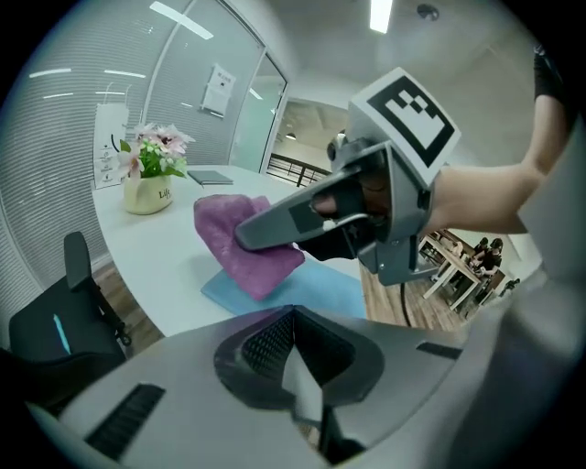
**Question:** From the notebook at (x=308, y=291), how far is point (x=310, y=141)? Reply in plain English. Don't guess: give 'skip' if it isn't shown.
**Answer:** They're about 437.9 centimeters apart.

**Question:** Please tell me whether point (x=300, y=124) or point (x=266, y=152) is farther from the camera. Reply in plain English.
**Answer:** Point (x=300, y=124), by depth.

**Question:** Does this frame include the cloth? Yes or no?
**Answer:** yes

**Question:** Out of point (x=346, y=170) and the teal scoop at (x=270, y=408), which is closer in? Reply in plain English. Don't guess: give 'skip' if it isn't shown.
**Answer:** skip

